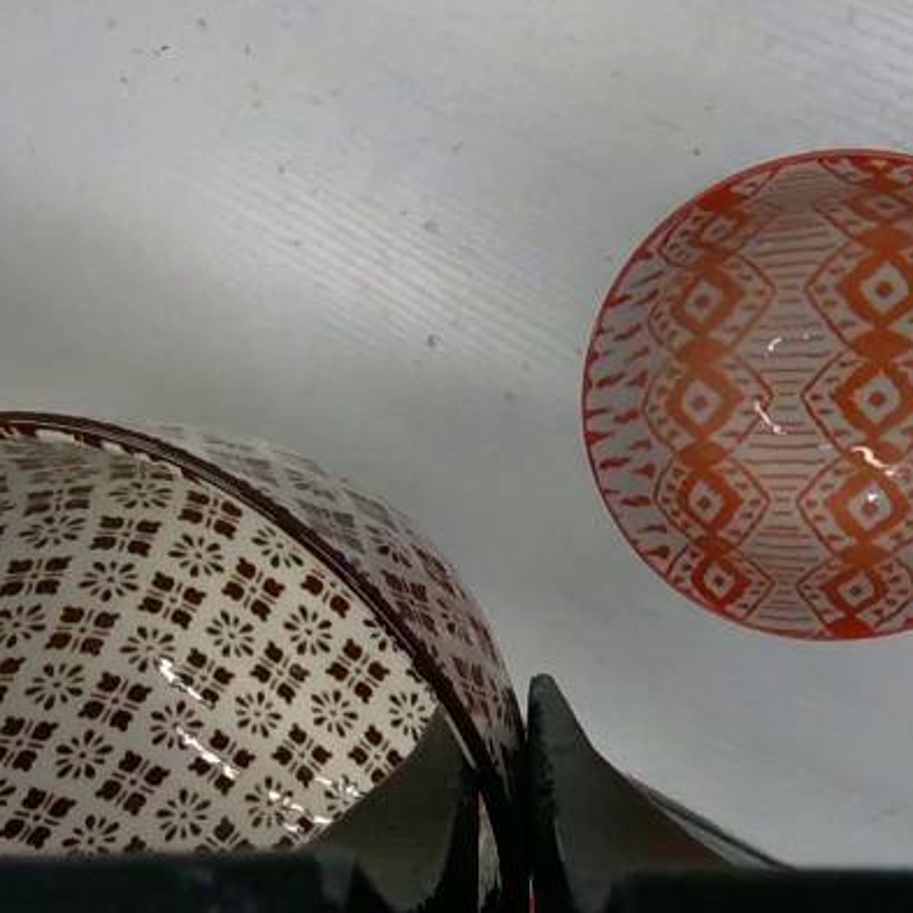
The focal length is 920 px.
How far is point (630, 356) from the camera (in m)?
0.238
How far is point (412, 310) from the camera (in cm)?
29.9
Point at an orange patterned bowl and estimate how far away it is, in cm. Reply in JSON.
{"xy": [842, 384], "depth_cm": 25.4}
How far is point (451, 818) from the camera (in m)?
0.086
